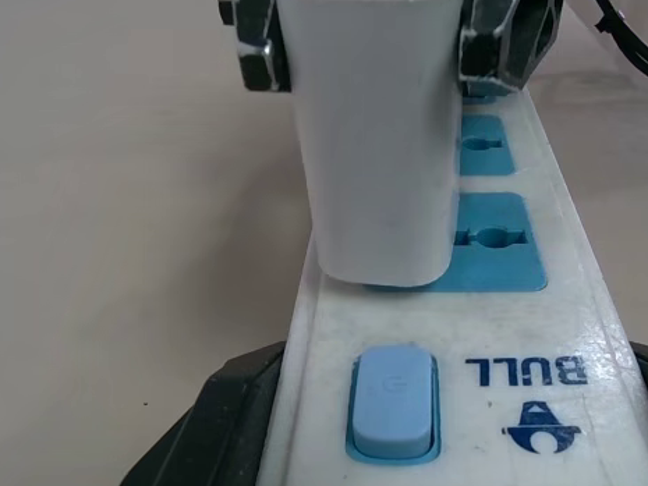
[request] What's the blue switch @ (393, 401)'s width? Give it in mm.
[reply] I'd estimate 12 mm.
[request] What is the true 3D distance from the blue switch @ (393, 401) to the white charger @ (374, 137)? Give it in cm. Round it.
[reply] Best guess: 4 cm.
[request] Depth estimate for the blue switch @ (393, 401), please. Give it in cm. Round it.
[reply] The camera is 8 cm from the blue switch @ (393, 401).
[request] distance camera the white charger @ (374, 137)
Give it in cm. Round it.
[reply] Roughly 8 cm from the viewpoint.
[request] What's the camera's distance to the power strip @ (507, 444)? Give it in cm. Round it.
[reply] Approximately 8 cm.
